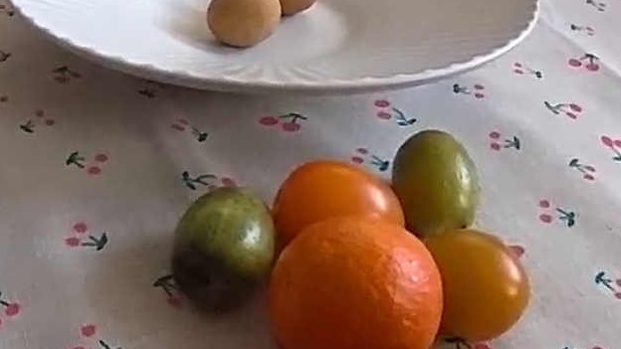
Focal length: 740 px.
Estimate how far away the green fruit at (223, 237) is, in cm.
19.4
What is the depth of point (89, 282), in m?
0.201
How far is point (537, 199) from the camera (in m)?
0.244
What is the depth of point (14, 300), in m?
0.195
